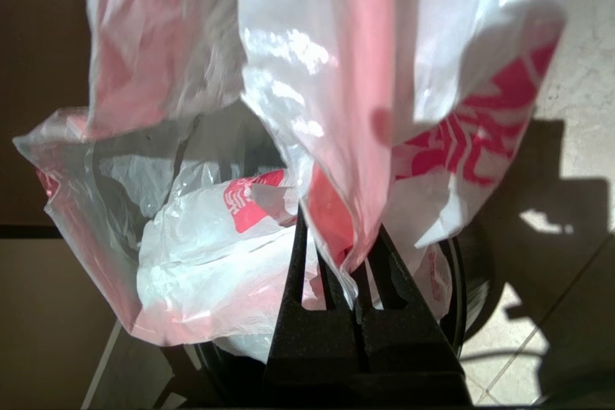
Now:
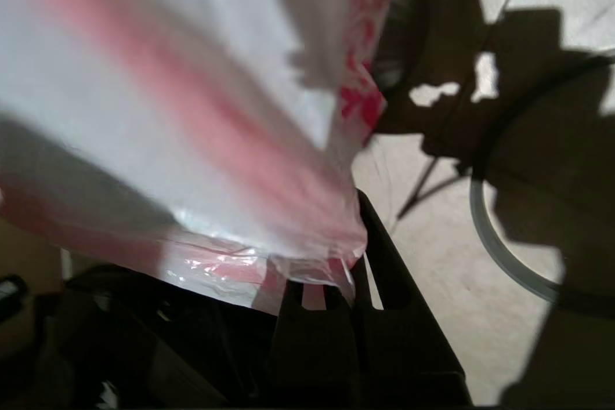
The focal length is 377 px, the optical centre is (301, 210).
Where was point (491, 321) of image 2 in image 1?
out of view
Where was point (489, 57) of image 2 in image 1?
[545, 339]
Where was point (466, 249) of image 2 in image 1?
out of view
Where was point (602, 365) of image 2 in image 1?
out of view
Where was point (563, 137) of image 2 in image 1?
out of view
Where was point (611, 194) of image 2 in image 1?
out of view
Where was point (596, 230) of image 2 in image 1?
out of view
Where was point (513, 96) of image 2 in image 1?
[565, 381]
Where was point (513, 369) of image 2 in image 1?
out of view
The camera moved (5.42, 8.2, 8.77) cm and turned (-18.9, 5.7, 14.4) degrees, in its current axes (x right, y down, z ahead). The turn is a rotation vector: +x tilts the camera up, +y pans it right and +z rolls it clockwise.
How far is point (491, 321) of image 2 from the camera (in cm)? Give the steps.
Same point in image 1: out of view, so can't triangulate
Estimated depth ~ 44.6 cm
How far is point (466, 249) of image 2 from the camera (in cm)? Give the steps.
Same point in image 1: out of view, so can't triangulate
Estimated depth ~ 43.2 cm
